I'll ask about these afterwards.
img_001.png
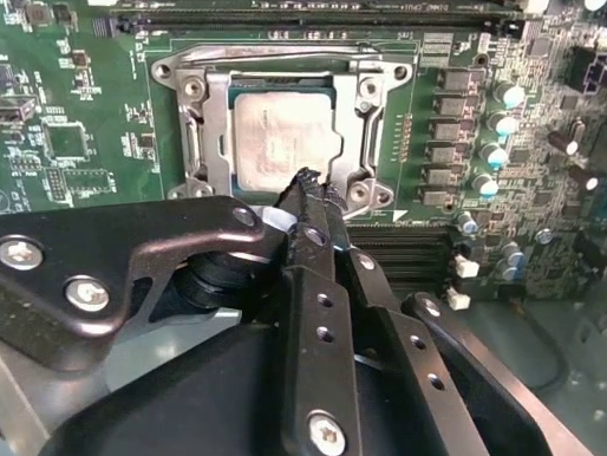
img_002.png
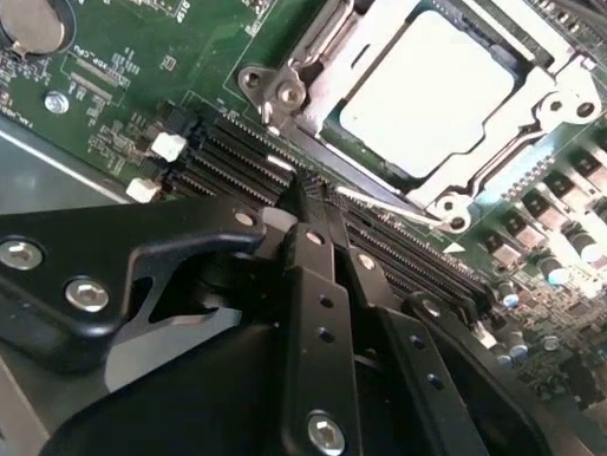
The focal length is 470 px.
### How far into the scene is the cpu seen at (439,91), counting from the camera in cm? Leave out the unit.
14.7

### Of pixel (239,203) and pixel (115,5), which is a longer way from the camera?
pixel (115,5)

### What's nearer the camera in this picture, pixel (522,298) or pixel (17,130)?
pixel (17,130)

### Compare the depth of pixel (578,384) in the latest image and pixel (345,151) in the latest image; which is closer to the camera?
pixel (345,151) in the latest image

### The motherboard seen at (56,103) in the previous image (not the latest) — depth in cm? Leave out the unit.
18.7

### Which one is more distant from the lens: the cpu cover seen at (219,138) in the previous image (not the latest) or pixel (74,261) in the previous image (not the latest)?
cpu cover seen at (219,138) in the previous image (not the latest)

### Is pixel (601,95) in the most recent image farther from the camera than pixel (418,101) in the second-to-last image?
No

